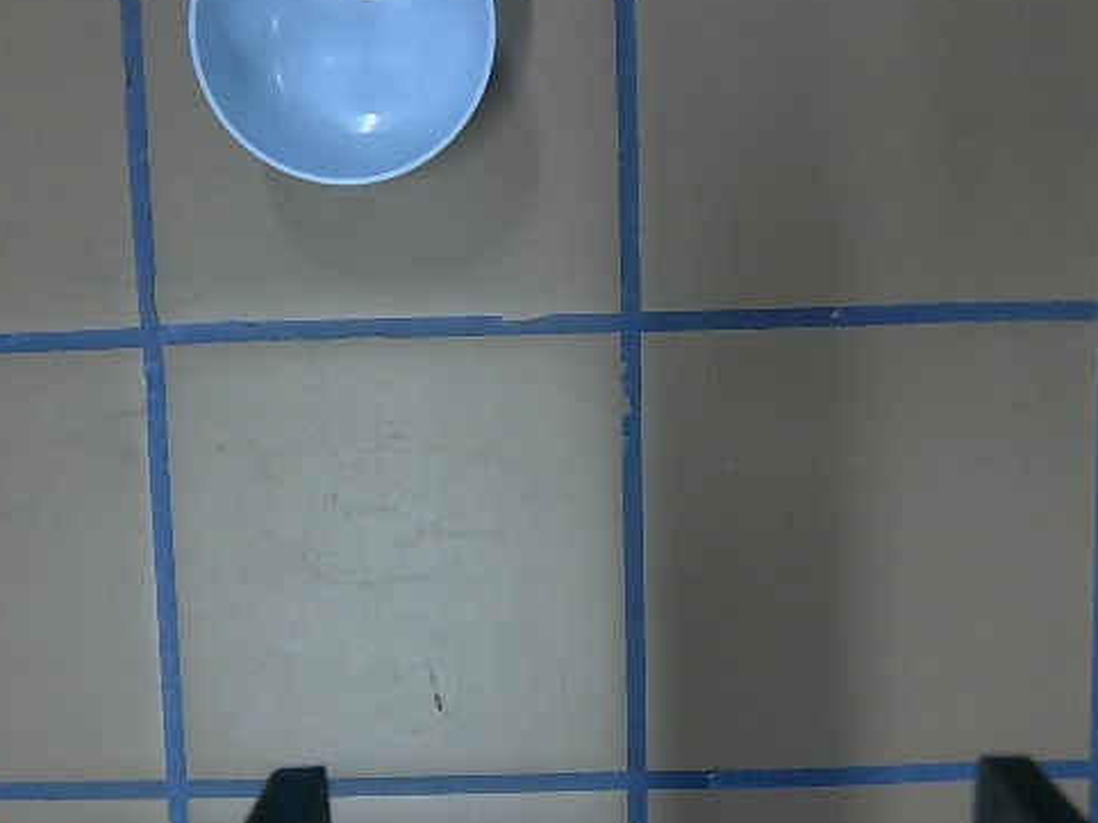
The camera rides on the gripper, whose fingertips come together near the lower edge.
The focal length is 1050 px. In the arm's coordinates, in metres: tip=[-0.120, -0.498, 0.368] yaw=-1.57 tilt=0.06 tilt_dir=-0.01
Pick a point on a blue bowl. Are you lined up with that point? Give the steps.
Blue bowl: pixel (342, 14)
Going straight down, the gripper lands at: (593, 482)
Offset right in the picture ≈ -0.118 m
Offset up in the picture ≈ 0.230 m
Picture right, in the arm's axes = (cos(yaw), sin(yaw)) = (cos(-1.57), sin(-1.57)) = (0.001, -1.000)
Picture up, in the arm's axes = (-sin(yaw), cos(yaw)) = (1.000, 0.001)
Move = offset right × picture right + offset up × picture up = -0.118 × (0.001, -1.000) + 0.230 × (1.000, 0.001) = (0.230, 0.118) m
New position = tip + move = (-0.120, -0.498) + (0.230, 0.118) = (0.110, -0.380) m
Distance to move = √(0.230² + 0.118²) = 0.259 m
Lined up (within 0.02 m)? 0.259 ≥ 0.02, so no
